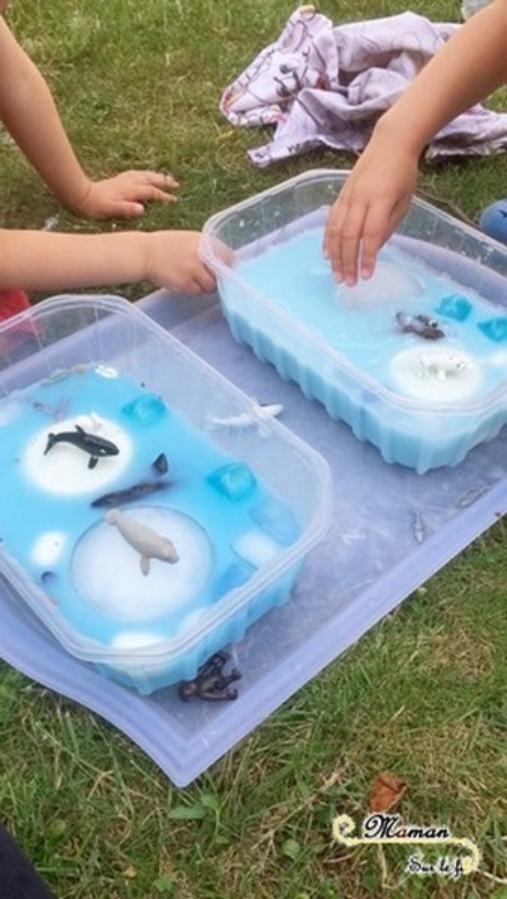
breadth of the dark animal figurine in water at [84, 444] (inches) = 1.1
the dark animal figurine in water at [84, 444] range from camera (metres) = 1.293
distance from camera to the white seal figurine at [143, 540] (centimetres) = 117.4
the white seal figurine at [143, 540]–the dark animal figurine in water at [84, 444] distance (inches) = 5.9
